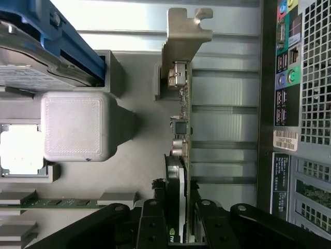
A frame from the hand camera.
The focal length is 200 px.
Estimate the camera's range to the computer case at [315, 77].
15.7 centimetres
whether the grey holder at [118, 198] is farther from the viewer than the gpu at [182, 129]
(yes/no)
yes
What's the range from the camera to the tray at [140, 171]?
22.3 centimetres
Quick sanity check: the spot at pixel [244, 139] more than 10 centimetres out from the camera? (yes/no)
yes
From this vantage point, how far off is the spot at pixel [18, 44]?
8.9 centimetres
